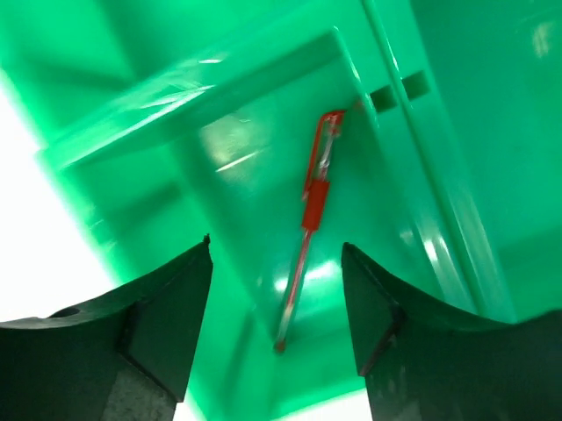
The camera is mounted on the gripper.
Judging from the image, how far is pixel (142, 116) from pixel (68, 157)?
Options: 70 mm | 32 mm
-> 32 mm
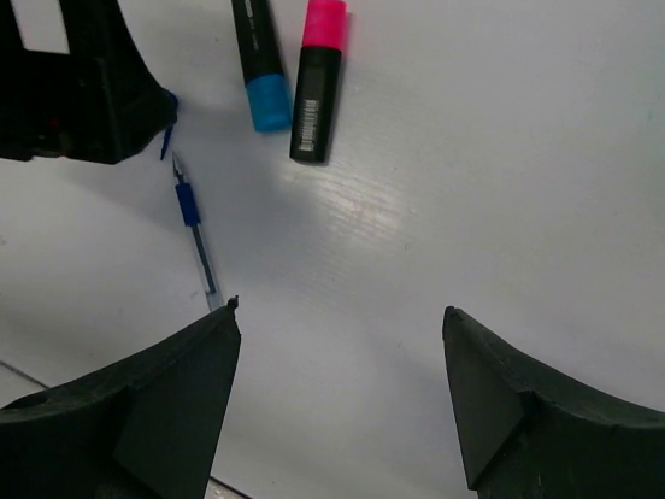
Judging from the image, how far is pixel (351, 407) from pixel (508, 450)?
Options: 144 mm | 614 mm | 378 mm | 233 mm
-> 233 mm
